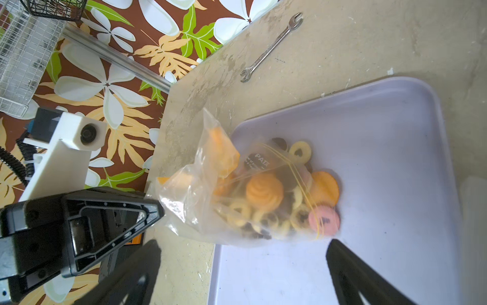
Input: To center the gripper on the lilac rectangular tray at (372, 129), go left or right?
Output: Hmm, right.
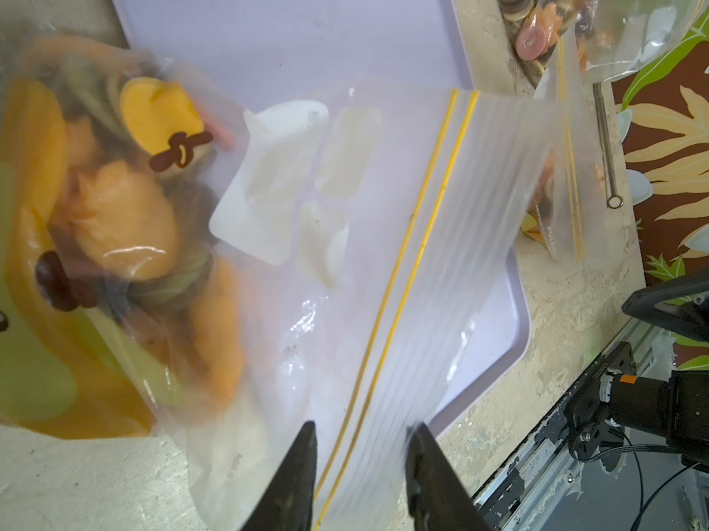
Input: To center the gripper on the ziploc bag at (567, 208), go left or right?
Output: Hmm, right.
